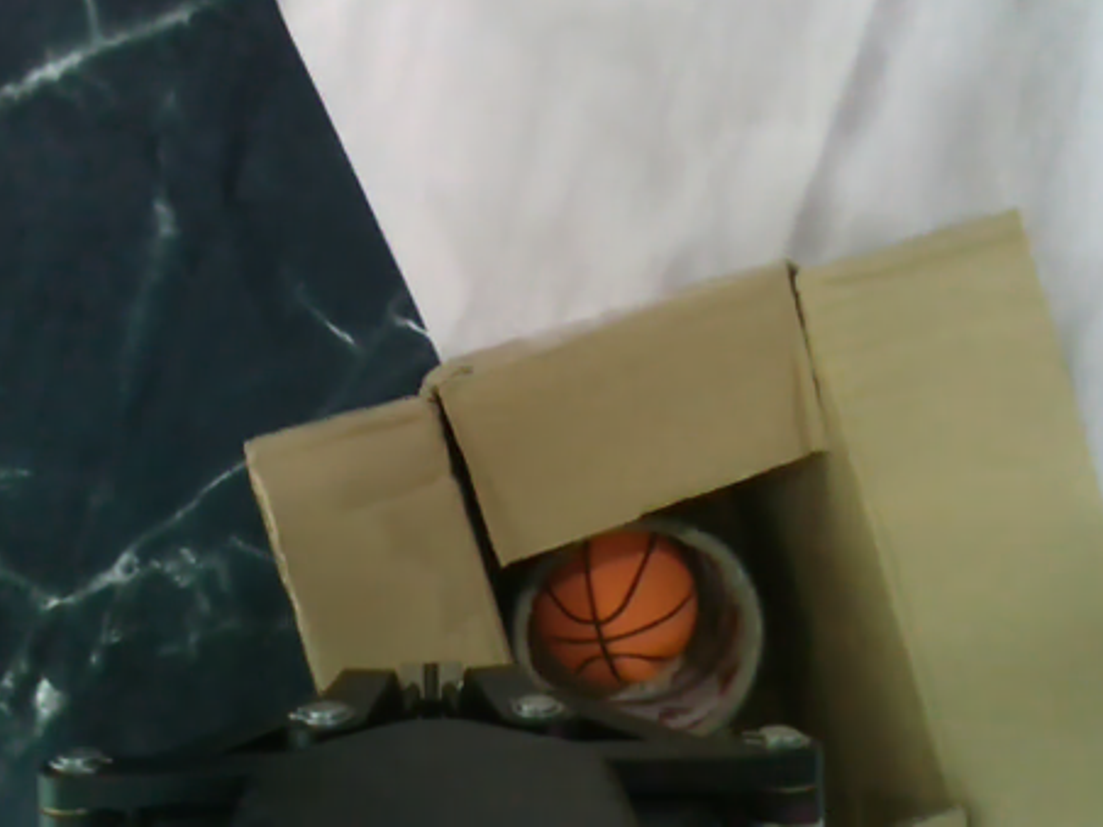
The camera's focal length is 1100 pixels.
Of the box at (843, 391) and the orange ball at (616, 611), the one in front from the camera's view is the box.
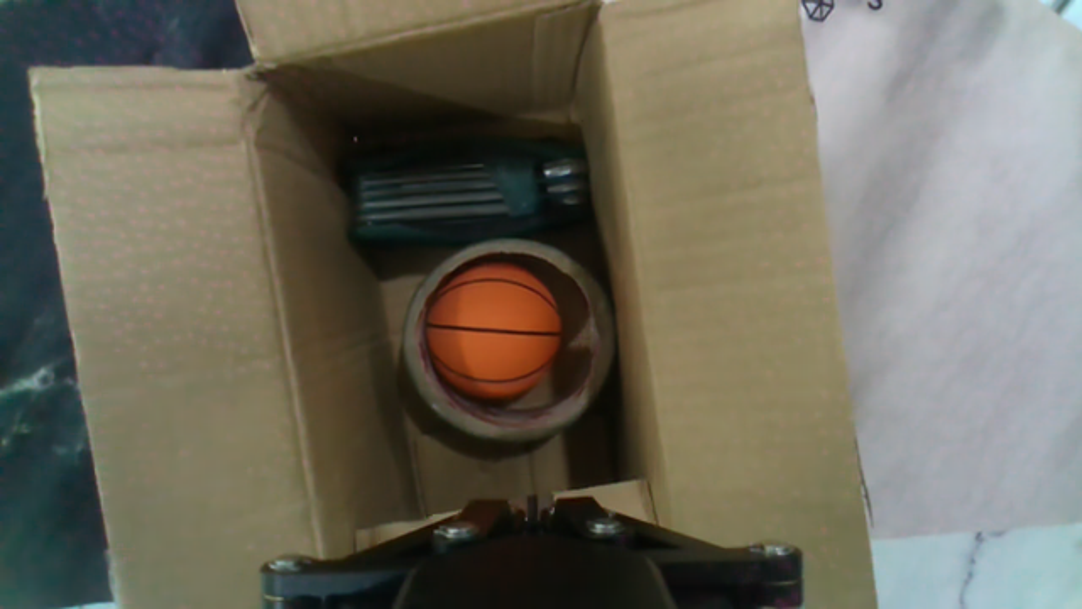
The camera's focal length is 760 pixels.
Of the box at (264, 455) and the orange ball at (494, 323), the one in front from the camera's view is the box.
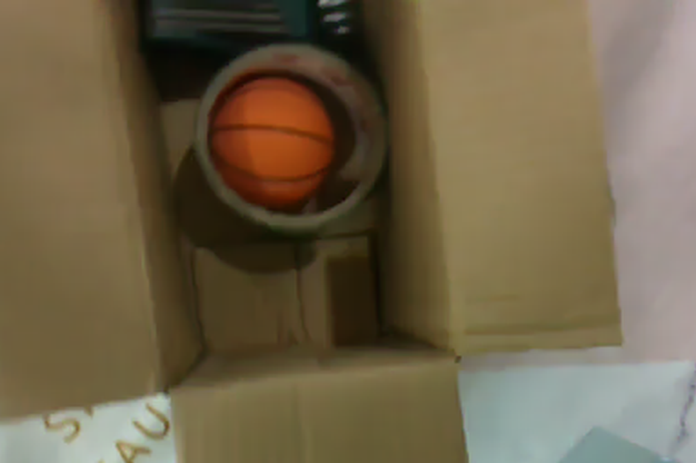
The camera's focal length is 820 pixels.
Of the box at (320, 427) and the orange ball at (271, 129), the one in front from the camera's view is the box.
